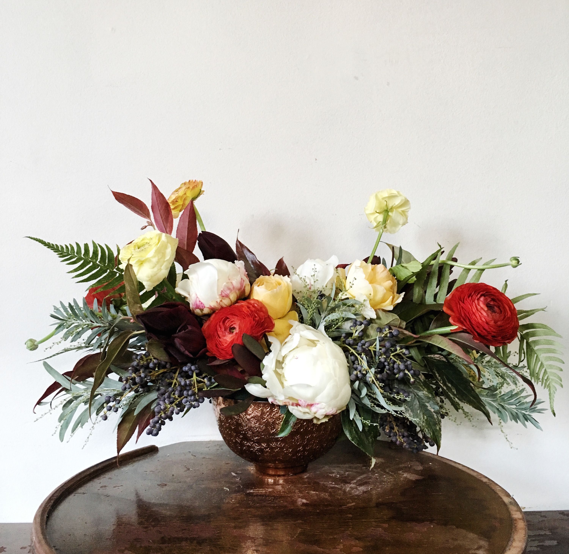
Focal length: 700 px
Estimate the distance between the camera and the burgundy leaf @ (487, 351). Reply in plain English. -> The z-distance from the camera to the burgundy leaf @ (487, 351) is 73.2 cm.
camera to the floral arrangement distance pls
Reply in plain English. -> Looking through the camera, the floral arrangement is about 74.1 cm away.
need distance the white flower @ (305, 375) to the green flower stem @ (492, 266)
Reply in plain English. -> The green flower stem @ (492, 266) lies at a distance from the white flower @ (305, 375) of about 26.7 cm.
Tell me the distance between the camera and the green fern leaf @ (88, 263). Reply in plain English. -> Looking through the camera, the green fern leaf @ (88, 263) is about 75.7 cm away.
